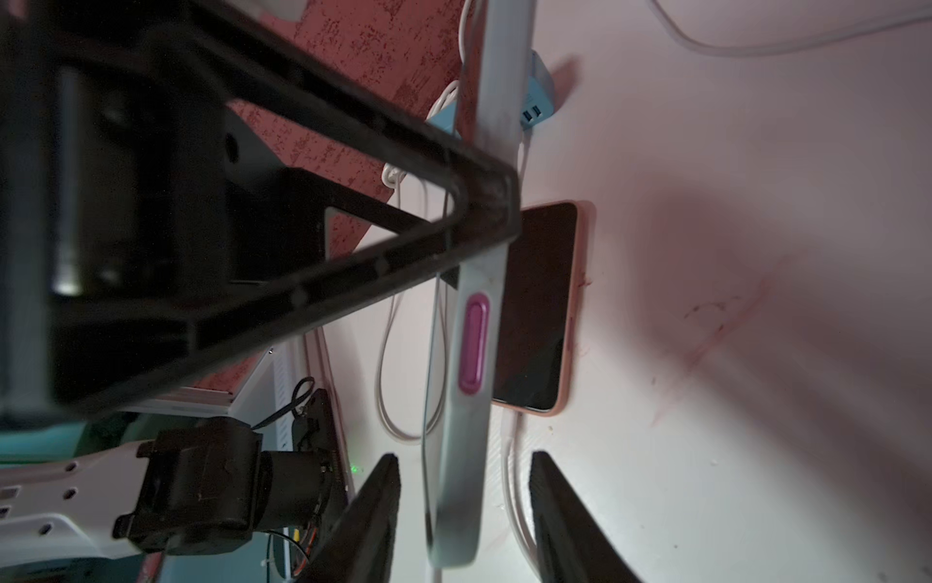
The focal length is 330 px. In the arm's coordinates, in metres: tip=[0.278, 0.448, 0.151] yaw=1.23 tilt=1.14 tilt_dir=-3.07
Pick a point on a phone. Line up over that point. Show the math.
Phone: pixel (545, 270)
Spot straight below the gripper: (616, 480)
Offset right in the image: about -0.019 m
Offset up in the image: about 0.128 m
Image right, in the arm's axes = (cos(yaw), sin(yaw)) = (cos(1.23), sin(1.23)) = (0.334, 0.942)
Image up, in the arm's axes = (-sin(yaw), cos(yaw)) = (-0.942, 0.334)
Move = offset right * image right + offset up * image up = -0.019 * (0.334, 0.942) + 0.128 * (-0.942, 0.334) = (-0.127, 0.025) m
New position = tip + move = (0.278, 0.448) + (-0.127, 0.025) = (0.151, 0.473) m
Distance to move = sqrt((-0.127)^2 + 0.025^2) = 0.129 m
Lined up before moving (within 0.02 m)? 0.129 >= 0.02, so no
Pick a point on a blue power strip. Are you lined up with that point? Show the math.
Blue power strip: pixel (539, 100)
Spot straight below the gripper: (616, 480)
Offset right in the image: about 0.004 m
Offset up in the image: about 0.280 m
Image right, in the arm's axes = (cos(yaw), sin(yaw)) = (cos(1.23), sin(1.23)) = (0.334, 0.942)
Image up, in the arm's axes = (-sin(yaw), cos(yaw)) = (-0.942, 0.334)
Move = offset right * image right + offset up * image up = 0.004 * (0.334, 0.942) + 0.280 * (-0.942, 0.334) = (-0.262, 0.097) m
New position = tip + move = (0.278, 0.448) + (-0.262, 0.097) = (0.016, 0.545) m
Distance to move = sqrt((-0.262)^2 + 0.097^2) = 0.279 m
Lined up (within 0.02 m)? 0.279 >= 0.02, so no
